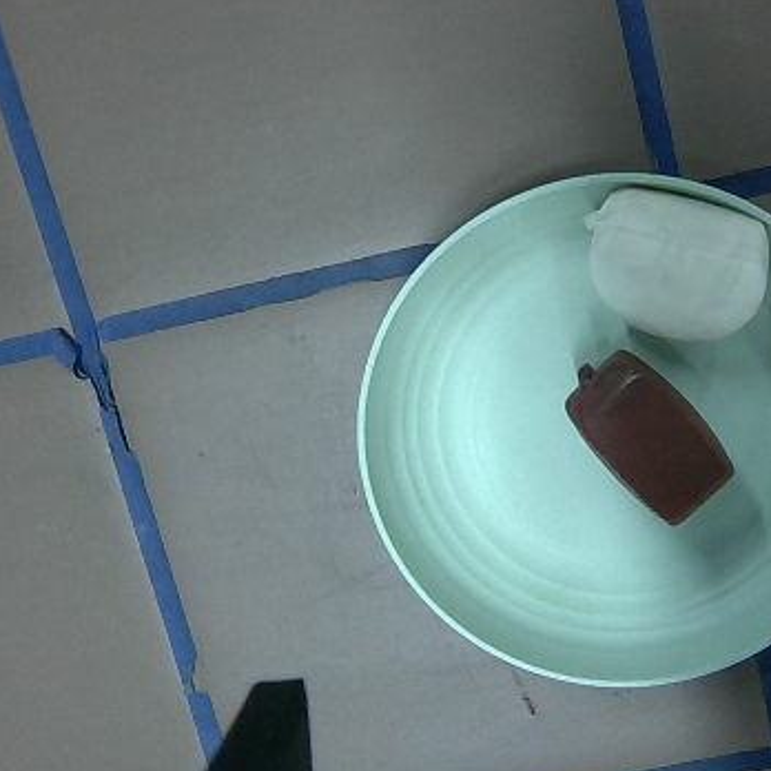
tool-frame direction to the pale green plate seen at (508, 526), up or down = down
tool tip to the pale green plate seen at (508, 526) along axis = 9.9 inches
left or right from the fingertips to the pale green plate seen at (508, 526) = left
